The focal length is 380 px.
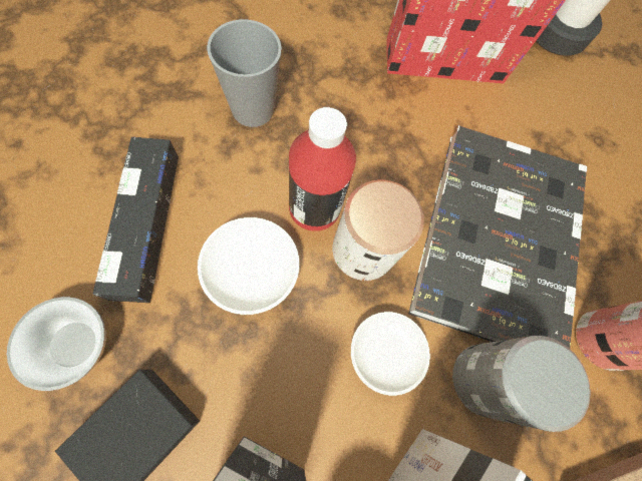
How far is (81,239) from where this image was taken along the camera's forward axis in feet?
1.411

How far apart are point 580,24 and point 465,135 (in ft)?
0.854

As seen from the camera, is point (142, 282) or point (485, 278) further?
point (485, 278)

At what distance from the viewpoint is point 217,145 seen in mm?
482

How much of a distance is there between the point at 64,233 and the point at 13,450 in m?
0.216

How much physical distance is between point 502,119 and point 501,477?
45.1 centimetres

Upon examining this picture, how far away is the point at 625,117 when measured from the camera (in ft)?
1.803

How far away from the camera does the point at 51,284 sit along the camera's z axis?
1.352 ft

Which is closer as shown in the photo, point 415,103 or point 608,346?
point 608,346

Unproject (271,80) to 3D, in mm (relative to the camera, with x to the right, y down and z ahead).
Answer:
(-55, -176, 423)

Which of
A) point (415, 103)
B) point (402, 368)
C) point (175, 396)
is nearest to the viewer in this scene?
point (175, 396)

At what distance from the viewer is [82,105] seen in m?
0.486

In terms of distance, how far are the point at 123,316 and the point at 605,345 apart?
50.2 cm

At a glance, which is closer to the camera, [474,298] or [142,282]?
[142,282]

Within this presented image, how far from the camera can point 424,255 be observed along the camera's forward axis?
452mm

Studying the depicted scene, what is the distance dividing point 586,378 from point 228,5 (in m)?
0.625

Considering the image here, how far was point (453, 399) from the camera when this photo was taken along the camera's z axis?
40.6 centimetres

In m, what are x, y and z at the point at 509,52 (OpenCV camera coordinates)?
(0.244, -0.244, 0.498)

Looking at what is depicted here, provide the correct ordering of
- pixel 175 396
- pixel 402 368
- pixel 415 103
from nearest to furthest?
1. pixel 175 396
2. pixel 402 368
3. pixel 415 103

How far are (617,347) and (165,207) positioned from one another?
0.496m

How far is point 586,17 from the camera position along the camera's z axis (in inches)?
21.06

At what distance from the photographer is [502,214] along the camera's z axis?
1.490 feet

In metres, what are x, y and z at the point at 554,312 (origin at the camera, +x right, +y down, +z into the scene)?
(0.255, 0.078, 0.420)
